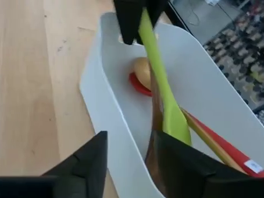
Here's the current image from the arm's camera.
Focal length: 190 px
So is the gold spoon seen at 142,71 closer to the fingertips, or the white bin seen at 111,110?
white bin

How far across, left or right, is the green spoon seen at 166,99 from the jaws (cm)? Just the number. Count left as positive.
-3.6

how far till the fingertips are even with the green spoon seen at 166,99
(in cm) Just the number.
5.7

